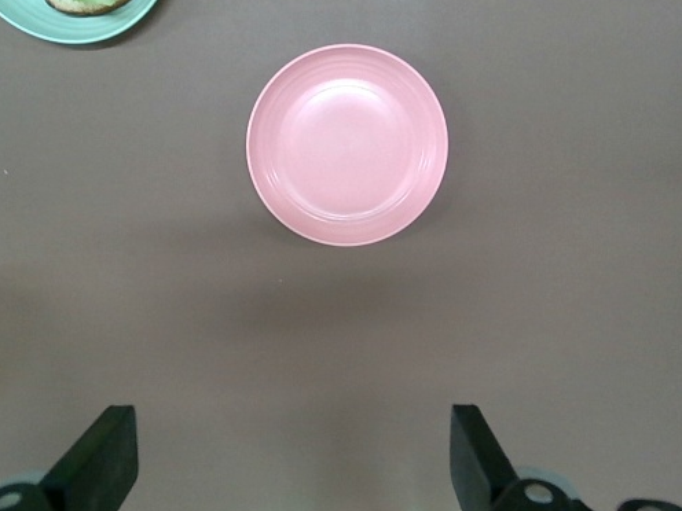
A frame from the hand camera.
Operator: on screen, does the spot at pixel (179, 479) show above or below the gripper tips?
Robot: below
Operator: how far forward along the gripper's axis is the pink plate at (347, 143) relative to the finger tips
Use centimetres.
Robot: 38.7 centimetres
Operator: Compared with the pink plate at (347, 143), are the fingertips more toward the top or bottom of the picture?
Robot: bottom
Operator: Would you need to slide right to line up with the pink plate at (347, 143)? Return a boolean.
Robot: true
